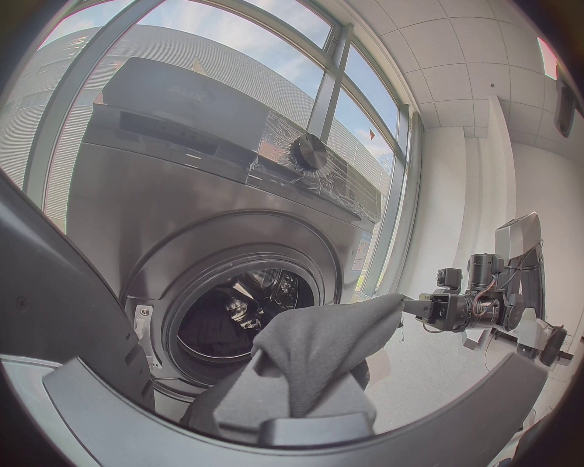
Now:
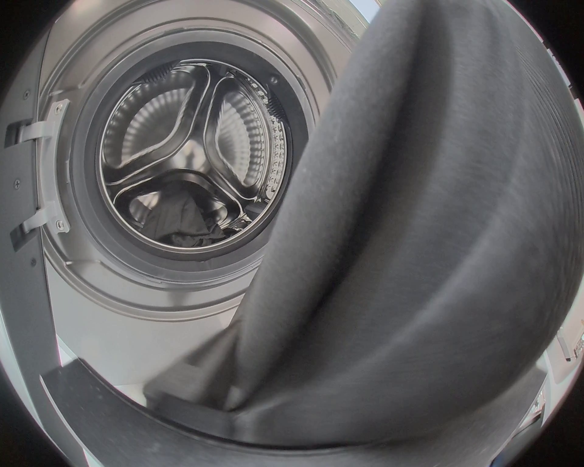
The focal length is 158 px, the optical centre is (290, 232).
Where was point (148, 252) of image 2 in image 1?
[205, 366]
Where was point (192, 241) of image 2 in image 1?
[228, 348]
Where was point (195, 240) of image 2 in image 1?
[230, 347]
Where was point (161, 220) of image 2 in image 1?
[203, 330]
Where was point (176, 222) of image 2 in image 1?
[216, 335]
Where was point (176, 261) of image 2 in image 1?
[222, 370]
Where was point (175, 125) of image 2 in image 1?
hidden
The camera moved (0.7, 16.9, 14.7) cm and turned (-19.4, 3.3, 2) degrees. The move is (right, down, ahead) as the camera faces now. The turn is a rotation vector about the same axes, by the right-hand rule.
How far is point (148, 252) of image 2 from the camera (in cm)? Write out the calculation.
Match in image 1: (205, 366)
Lens distortion: too large to triangulate
Depth ≈ 17.3 cm
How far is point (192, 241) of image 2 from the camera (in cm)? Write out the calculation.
Match in image 1: (228, 348)
Lens distortion: too large to triangulate
Depth ≈ 27.0 cm
